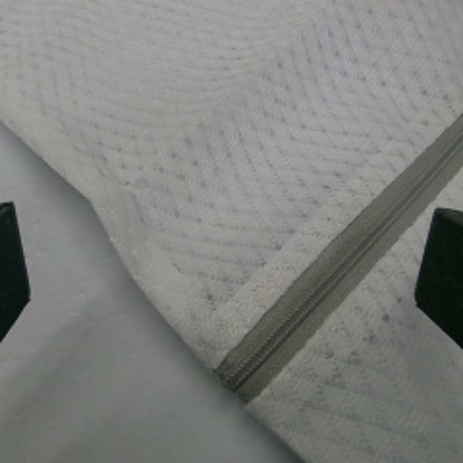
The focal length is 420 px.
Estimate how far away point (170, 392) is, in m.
0.118
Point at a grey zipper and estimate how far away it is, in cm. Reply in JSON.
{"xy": [402, 207], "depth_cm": 13.8}
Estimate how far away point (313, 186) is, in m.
0.142
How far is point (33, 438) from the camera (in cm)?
11.4
